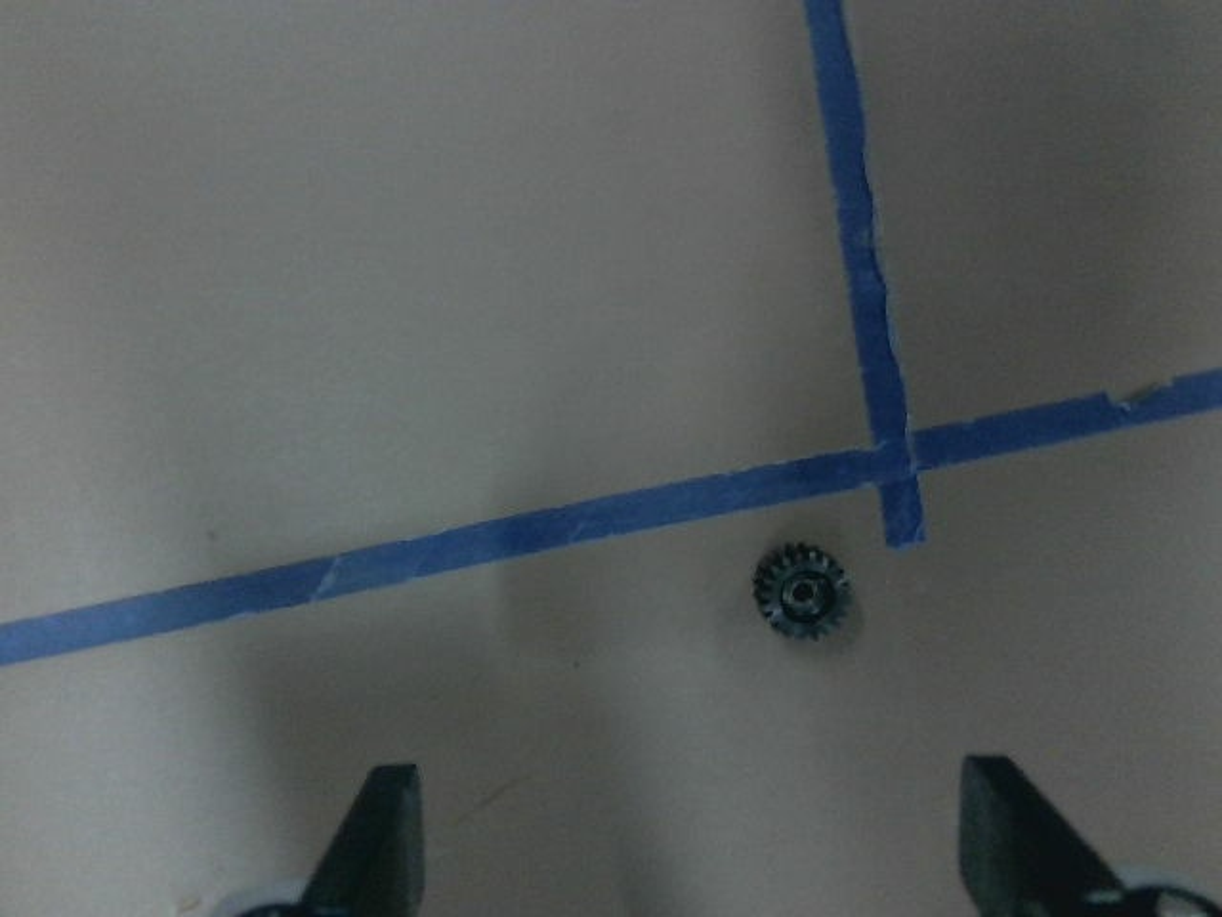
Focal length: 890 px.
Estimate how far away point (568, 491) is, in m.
0.212
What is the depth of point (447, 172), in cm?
20.4
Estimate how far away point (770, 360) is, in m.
0.211
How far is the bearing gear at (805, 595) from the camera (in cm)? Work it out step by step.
True size ≈ 2.4 cm
Edge pixels: (767, 556), (835, 625)
Apparent size = sqrt((835 - 767)^2 + (625 - 556)^2) = 97 px
Depth = focal length * true size / apparent size = 890 * 2.4 / 97 = 22.0 cm
